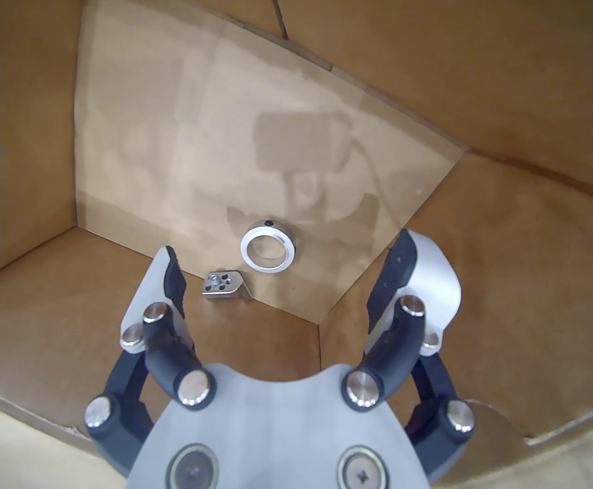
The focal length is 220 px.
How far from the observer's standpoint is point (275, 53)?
13.9 cm

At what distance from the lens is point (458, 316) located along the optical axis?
4.42 inches

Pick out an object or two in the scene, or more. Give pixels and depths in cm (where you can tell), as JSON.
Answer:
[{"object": "box floor", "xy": [185, 138], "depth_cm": 17.2}, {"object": "small metal bracket", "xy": [223, 285], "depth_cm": 22.3}, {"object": "silver metal ring", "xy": [268, 251]}]

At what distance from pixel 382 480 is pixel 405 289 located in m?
0.05

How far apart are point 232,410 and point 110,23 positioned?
0.772ft

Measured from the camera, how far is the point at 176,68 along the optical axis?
0.15 m

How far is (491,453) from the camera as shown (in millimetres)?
75

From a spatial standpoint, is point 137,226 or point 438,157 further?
point 137,226

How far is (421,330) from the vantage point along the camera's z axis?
2.68 inches

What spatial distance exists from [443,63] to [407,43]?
13mm

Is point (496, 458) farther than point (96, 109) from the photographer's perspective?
No

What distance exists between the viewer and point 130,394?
0.230 feet

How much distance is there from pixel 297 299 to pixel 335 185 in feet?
0.43

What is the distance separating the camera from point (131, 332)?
78 mm

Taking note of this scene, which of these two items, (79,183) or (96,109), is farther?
(79,183)

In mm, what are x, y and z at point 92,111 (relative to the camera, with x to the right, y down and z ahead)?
(-154, -104, 168)

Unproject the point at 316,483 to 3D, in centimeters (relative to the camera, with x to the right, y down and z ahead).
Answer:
(0.7, 5.1, 4.3)

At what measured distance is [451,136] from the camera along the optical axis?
5.93 inches
